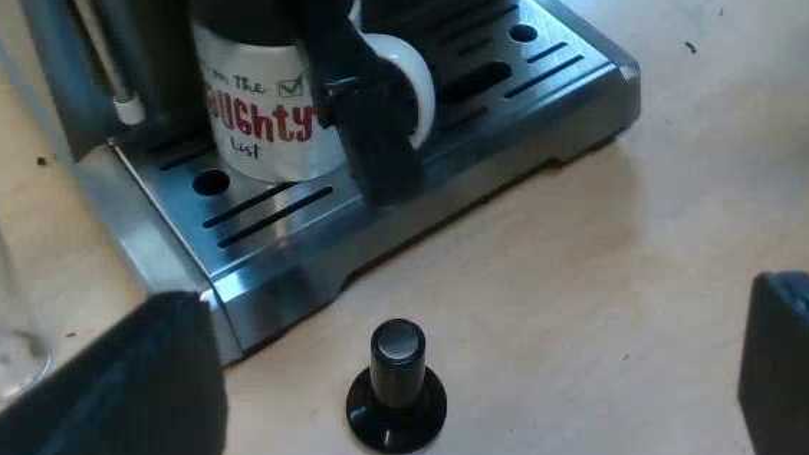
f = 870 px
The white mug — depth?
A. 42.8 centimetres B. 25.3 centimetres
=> A
